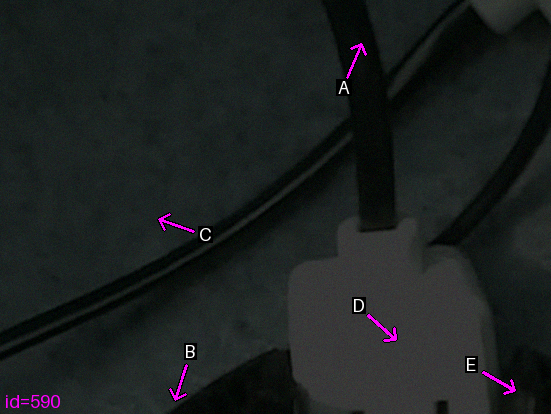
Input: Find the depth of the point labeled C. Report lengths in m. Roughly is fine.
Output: ~0.15 m
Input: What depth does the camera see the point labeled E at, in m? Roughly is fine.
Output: ~0.11 m
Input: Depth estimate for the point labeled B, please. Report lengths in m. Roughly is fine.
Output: ~0.16 m
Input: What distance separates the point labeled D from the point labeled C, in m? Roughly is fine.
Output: ~0.06 m
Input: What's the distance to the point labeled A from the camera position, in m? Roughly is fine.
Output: ~0.10 m
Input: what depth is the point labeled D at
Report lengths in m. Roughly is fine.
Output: ~0.11 m
